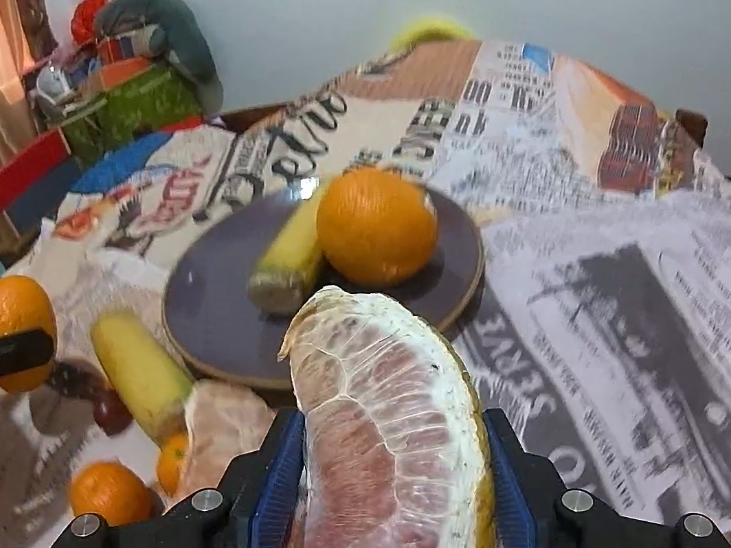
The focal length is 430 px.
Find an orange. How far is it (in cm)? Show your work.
Location: (374, 222)
Edge pixels: (321, 200), (430, 257)
Size in the image = sqrt((430 - 321)**2 + (257 - 200)**2) = 123 px
Actual size ~ 6.5 cm
Depth = focal length * actual size / size in the image = 430 * 6.5 / 123 = 22.7 cm
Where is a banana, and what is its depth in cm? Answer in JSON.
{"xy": [153, 386], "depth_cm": 17.3}
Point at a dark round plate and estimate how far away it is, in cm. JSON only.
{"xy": [214, 324], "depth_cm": 22.9}
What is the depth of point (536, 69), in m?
0.487
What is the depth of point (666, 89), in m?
1.068
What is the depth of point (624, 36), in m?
0.994
